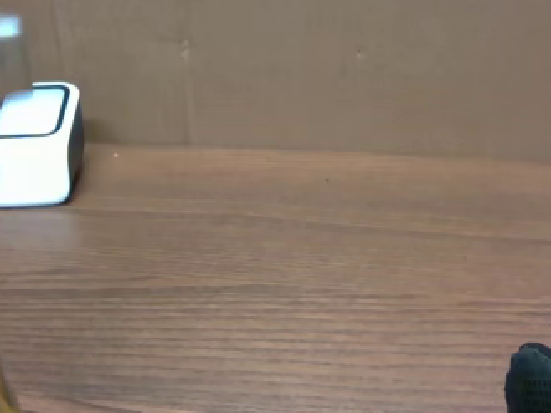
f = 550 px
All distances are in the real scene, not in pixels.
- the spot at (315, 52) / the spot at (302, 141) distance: 10.5 cm
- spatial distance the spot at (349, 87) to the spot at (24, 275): 37.8 cm
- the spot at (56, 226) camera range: 48.3 cm
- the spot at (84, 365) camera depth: 34.1 cm
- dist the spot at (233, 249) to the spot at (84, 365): 15.5 cm
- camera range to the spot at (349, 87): 59.7 cm
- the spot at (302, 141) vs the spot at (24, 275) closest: the spot at (24, 275)
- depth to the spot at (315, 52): 58.2 cm
